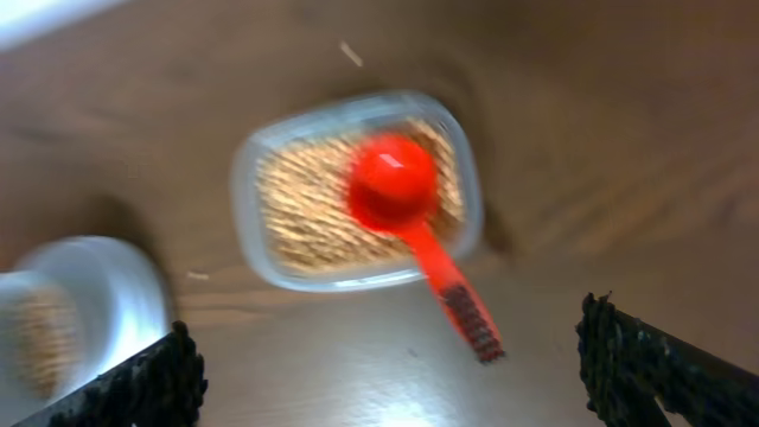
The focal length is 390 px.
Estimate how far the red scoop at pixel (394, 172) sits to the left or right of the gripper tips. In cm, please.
Right: 1.2 cm.
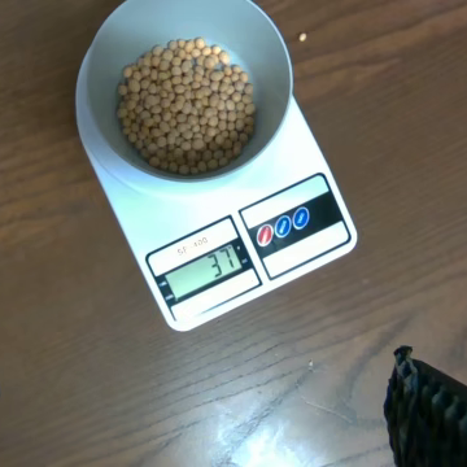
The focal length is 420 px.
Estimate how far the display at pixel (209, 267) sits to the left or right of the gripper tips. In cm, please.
Right: 1.2 cm.
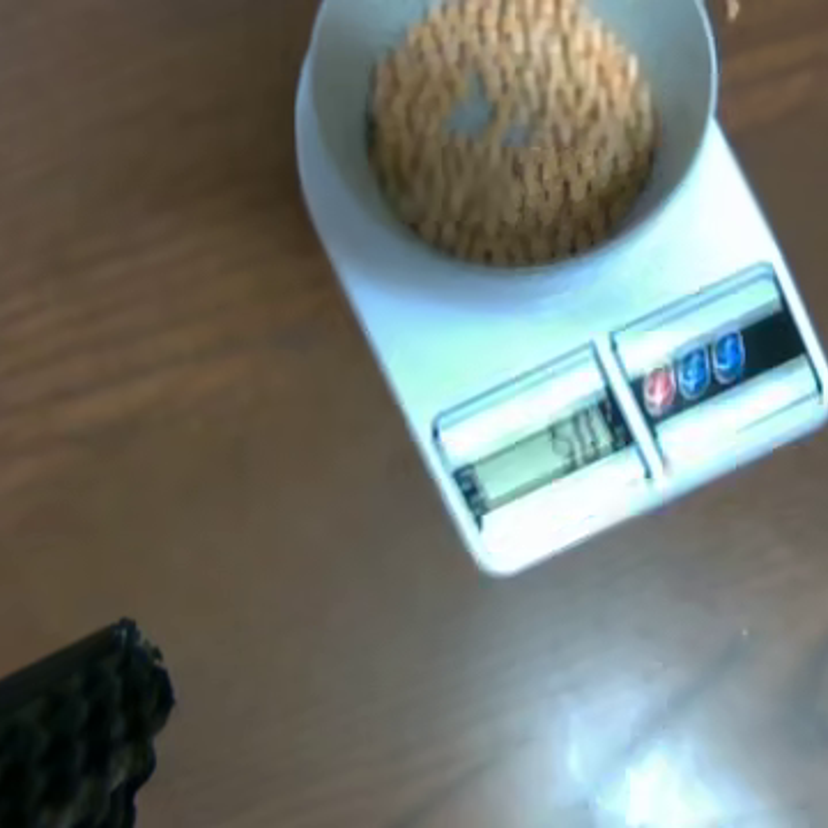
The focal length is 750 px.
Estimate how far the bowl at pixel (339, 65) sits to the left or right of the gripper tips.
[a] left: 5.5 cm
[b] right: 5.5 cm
a
